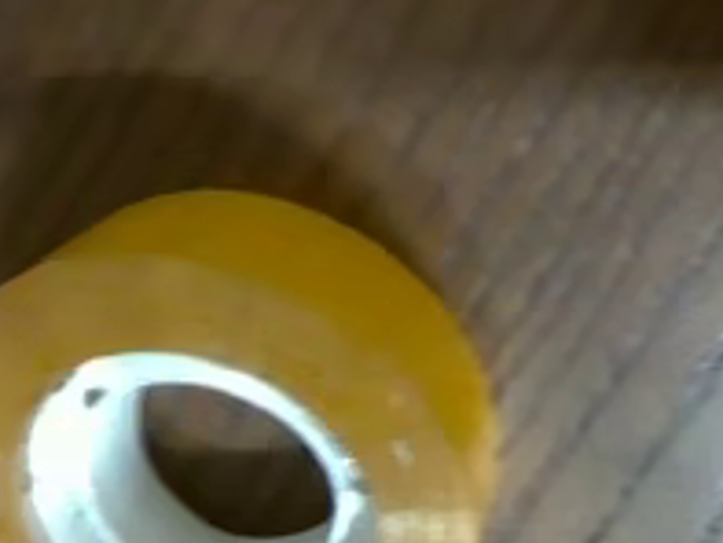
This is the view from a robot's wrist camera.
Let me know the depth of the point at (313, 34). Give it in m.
It's 0.122 meters away.
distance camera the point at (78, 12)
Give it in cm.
12.8 centimeters from the camera.
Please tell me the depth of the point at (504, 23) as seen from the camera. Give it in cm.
About 11.7 centimeters from the camera.
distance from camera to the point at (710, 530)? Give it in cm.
It's roughly 13.1 centimeters from the lens.
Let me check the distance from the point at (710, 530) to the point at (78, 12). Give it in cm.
Roughly 8.6 centimeters in a straight line.
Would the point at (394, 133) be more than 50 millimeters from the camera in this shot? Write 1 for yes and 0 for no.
1
